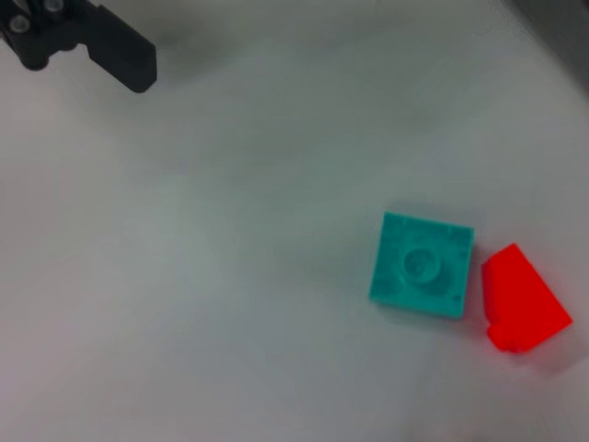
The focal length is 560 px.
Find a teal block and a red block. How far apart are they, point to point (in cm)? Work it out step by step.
Teal block: pixel (422, 263), depth ≈ 20.3 cm
Red block: pixel (524, 298), depth ≈ 19.0 cm
Difference in the image plane ≈ 3.3 cm
Depth difference = 20.3 - 19.0 = 1.3 cm
Distance = sqrt(difference in the image plane^2 + depth difference^2) = sqrt(3.3^2 + 1.3^2) = 3.5 cm
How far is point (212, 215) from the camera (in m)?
0.219
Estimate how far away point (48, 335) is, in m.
0.211
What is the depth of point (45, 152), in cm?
23.2
